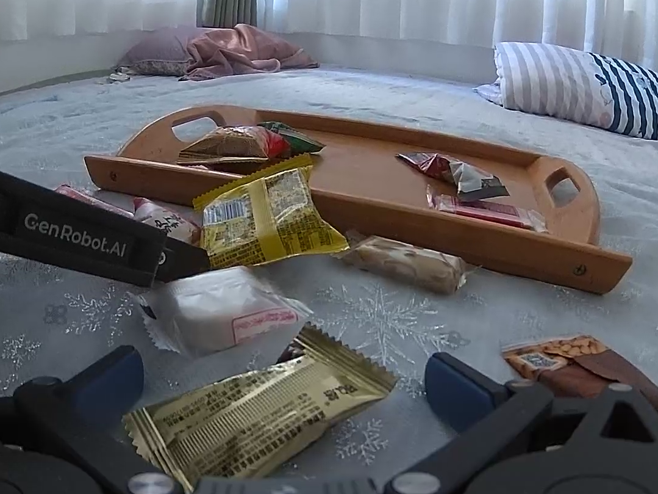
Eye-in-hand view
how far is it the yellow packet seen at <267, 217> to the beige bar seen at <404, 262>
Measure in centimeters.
Roughly 7.1 cm.
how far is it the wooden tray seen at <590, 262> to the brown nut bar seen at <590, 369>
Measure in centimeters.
Roughly 9.5 cm.
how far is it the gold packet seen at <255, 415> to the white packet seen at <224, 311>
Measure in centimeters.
Roughly 4.8 cm.
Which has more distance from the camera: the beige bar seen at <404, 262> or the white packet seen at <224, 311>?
The beige bar.
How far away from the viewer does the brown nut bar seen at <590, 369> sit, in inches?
Roughly 5.4 in.
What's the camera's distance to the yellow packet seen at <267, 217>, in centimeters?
Roughly 22.2 cm.
